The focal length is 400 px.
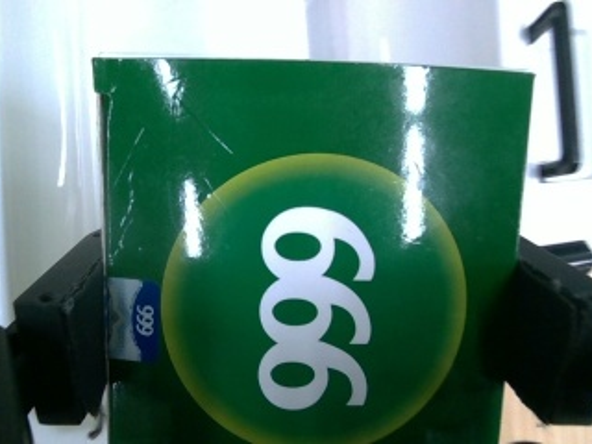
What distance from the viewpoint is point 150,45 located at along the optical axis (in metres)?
0.23

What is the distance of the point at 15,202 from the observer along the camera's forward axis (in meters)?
0.20

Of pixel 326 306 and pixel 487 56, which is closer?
pixel 326 306

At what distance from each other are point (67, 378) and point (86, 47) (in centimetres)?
21.6

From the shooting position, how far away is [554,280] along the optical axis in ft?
0.23

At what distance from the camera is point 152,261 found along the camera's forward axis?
7.0 centimetres

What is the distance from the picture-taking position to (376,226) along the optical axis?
0.07 meters

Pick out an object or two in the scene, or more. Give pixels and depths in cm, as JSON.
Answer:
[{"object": "green box", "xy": [317, 250], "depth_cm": 7.1}]

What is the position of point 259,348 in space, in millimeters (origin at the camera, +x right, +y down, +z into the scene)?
(-7, 23, 73)

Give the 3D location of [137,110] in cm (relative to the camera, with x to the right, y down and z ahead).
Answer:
(-2.6, -1.9, 6.5)

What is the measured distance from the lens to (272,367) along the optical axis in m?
0.07

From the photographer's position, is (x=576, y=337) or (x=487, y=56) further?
(x=487, y=56)

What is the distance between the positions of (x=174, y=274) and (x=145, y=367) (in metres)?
0.02

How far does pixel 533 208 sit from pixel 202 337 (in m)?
0.32

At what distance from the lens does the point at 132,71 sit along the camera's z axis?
2.53 inches

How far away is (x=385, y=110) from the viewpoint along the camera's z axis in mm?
68

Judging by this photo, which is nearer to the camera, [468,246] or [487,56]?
[468,246]

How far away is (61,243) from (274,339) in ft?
0.62
